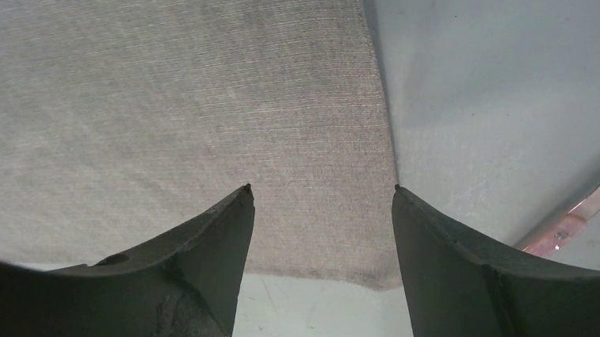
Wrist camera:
the cloth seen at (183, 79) lateral position vs fingertips (inches): 2.7 left
fingertips to the pale pink handle (inches): 5.0
the cloth camera range (inches): 6.7
